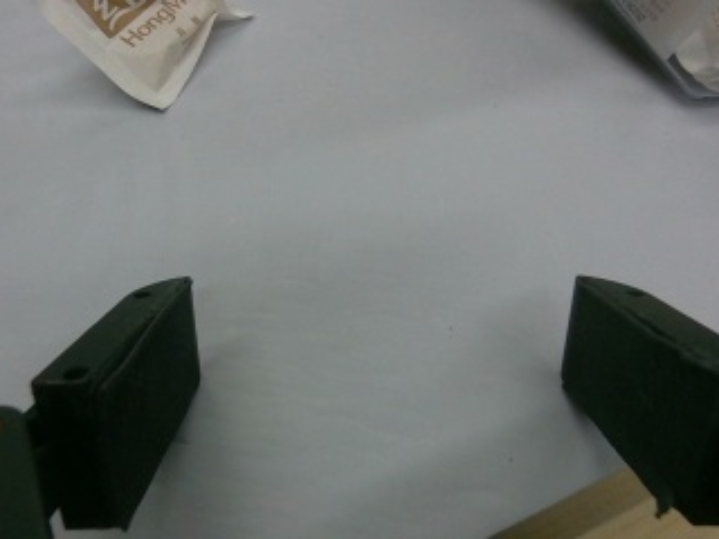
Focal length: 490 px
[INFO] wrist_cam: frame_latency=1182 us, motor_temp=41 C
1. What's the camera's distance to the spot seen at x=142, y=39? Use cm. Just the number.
15.7
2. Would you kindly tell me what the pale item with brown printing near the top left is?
It is a small paper-like packet or sachet.
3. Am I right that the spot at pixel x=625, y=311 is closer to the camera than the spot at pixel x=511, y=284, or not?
yes
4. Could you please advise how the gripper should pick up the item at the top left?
Gently, by its edges.
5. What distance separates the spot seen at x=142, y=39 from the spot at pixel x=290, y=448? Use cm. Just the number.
13.9
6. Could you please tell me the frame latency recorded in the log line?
The frame latency recorded is 1182 us.
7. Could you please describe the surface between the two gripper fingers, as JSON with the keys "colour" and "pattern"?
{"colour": "pale grey", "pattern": "plain"}
